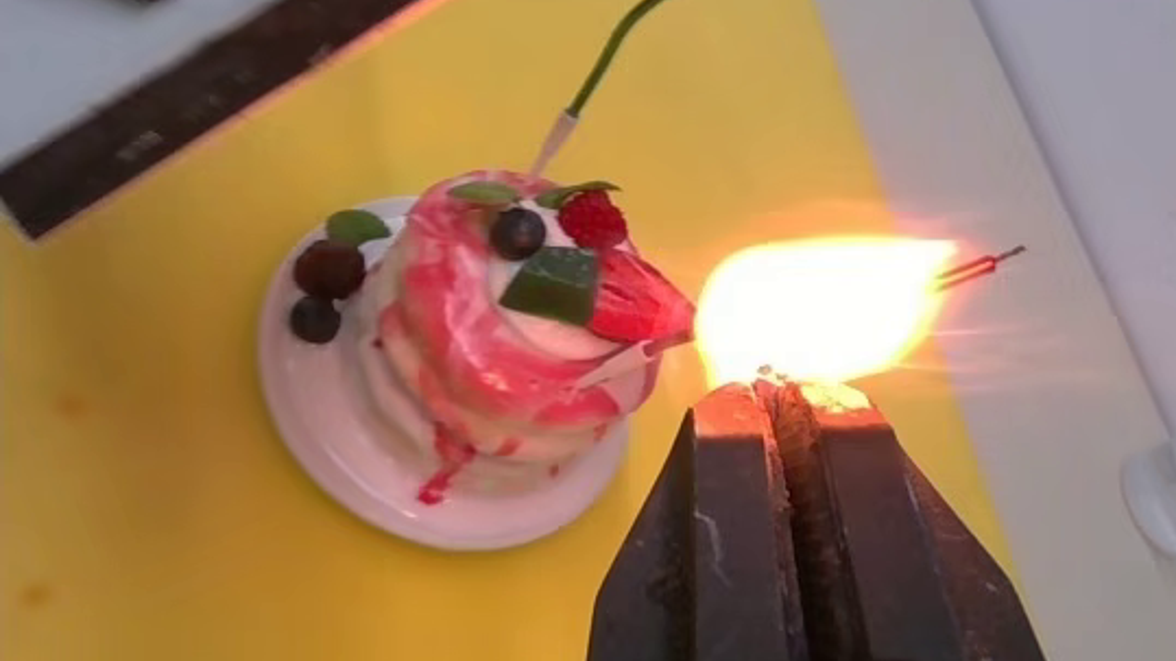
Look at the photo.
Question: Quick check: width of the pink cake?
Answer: ~8.8 centimetres

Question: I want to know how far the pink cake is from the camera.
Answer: ~22.1 centimetres

